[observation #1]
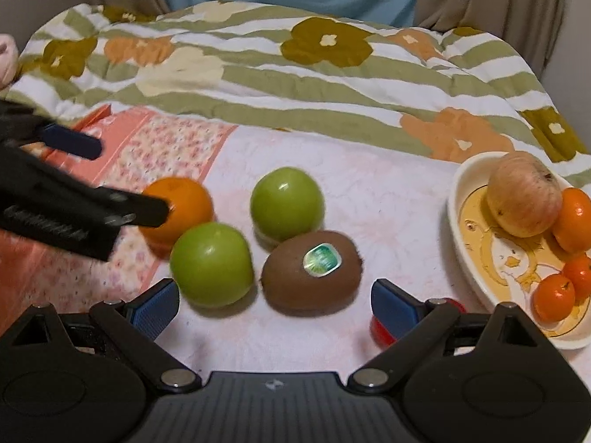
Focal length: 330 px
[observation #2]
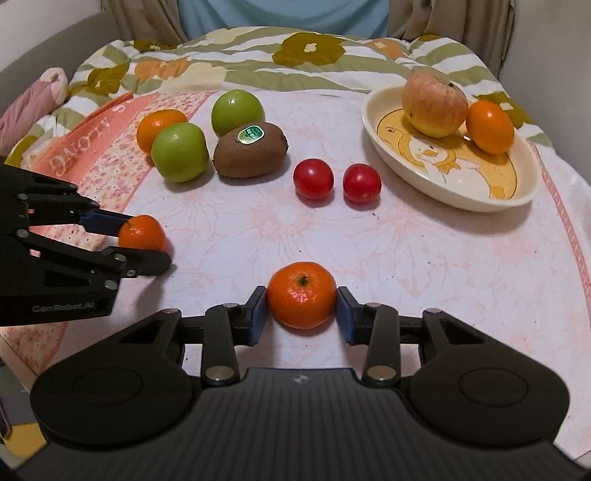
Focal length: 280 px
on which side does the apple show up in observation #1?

right

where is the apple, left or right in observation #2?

left

